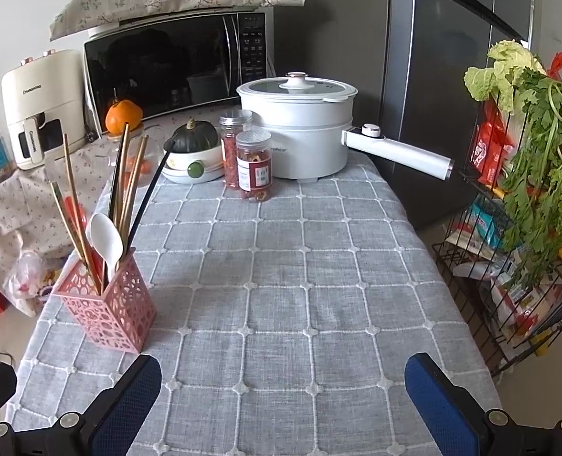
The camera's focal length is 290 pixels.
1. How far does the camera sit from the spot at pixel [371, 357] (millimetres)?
Roughly 276 mm.
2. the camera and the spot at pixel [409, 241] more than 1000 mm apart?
No
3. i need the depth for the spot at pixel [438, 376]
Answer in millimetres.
It's about 79 mm away.
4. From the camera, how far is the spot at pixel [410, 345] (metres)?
Close to 0.283 m.
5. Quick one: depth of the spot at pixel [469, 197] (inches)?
40.8 in or so.
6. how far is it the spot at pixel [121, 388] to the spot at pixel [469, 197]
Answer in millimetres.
Looks like 1285 mm.
